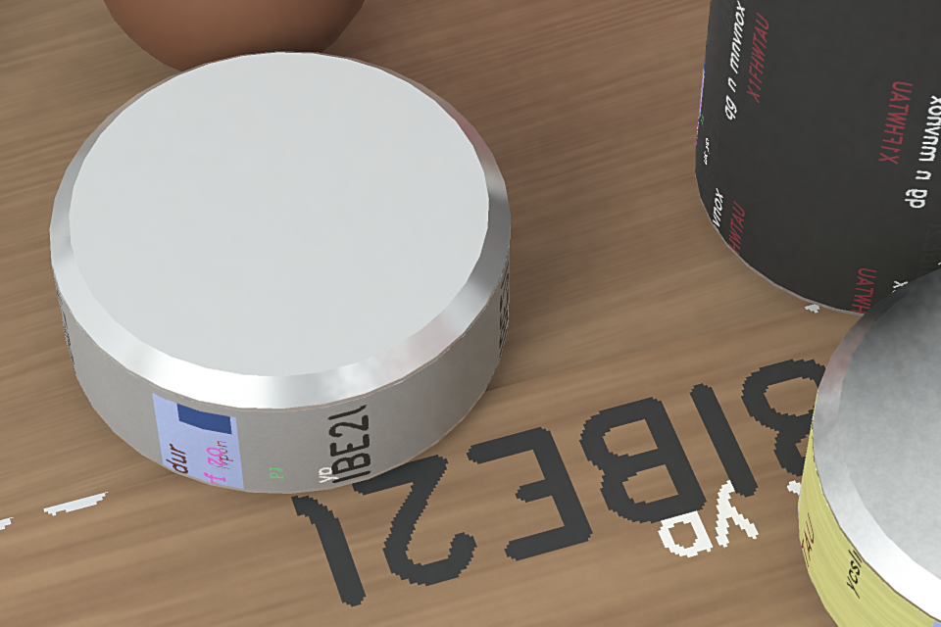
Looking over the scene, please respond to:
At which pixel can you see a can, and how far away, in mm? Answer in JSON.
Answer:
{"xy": [283, 270], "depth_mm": 497}

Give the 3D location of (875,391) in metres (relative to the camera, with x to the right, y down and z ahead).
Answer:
(0.071, 0.014, 0.481)

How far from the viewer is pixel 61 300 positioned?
19.77 inches

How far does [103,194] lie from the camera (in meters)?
0.508

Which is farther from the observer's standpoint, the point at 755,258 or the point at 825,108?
the point at 755,258

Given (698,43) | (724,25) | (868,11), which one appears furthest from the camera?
(698,43)

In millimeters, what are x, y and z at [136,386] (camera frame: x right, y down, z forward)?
(-59, 13, 491)

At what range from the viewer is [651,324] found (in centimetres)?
53.5

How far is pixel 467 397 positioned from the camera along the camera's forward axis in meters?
0.511

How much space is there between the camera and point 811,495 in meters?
0.484

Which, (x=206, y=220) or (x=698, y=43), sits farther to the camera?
(x=698, y=43)

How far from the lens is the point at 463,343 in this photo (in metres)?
0.496

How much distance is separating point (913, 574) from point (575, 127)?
0.143 metres

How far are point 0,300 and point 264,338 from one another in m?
0.075

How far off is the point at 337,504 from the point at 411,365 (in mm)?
36

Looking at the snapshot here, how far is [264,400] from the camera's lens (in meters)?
0.484

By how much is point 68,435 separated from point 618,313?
108mm

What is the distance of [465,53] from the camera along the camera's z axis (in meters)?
0.578
